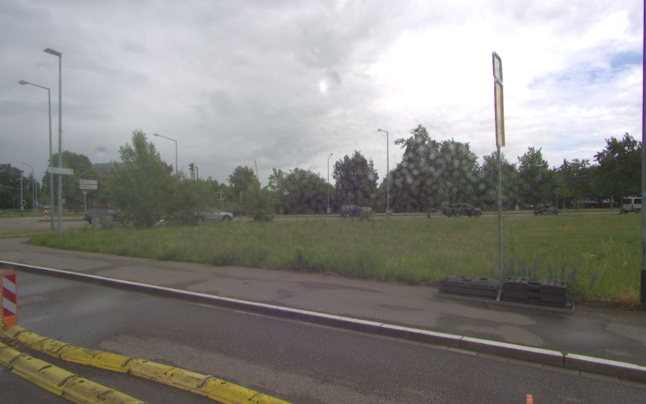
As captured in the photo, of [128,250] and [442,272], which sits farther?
[128,250]

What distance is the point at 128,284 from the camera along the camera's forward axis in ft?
26.0

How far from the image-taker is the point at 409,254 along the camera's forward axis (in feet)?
33.2

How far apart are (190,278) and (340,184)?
62941 mm

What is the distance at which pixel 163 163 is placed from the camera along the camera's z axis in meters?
26.3

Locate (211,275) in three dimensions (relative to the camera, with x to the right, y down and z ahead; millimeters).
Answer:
(-2379, 1522, 8413)

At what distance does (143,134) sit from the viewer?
83.4 ft

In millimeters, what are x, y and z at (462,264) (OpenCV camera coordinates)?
(2894, 1239, 7894)

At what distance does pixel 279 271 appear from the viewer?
28.3 feet

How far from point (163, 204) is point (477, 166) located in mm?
59940

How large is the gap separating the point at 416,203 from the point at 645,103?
74.5 meters

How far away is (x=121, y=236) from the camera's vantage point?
16016mm

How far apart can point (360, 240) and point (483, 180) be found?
221 ft

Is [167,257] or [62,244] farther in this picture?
[62,244]

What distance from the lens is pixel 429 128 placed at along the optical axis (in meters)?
45.6

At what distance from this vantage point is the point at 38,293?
7.45m

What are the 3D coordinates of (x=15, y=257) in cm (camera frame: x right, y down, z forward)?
(-937, 162, 1224)

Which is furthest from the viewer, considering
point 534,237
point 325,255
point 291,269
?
point 534,237

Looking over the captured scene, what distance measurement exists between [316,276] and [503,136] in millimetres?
4349

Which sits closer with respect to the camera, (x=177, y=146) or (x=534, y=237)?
(x=534, y=237)

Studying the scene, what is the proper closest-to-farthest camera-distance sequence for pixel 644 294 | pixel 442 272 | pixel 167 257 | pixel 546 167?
pixel 644 294, pixel 442 272, pixel 167 257, pixel 546 167

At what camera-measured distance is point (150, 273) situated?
348 inches

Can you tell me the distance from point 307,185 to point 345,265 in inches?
2326
